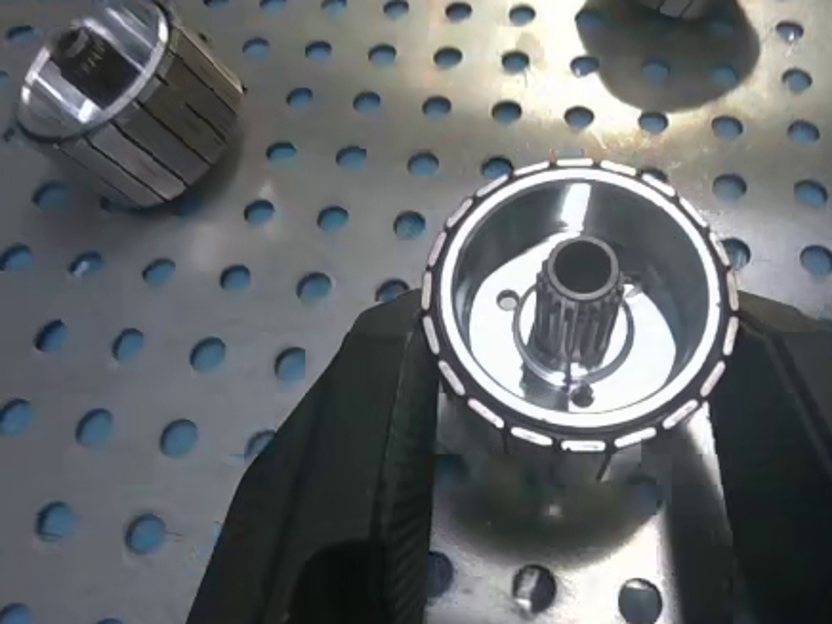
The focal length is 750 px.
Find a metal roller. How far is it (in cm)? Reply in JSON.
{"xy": [126, 98], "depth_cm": 12.7}
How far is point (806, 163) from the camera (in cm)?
14.7
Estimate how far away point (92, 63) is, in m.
0.134
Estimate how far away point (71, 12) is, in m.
0.191
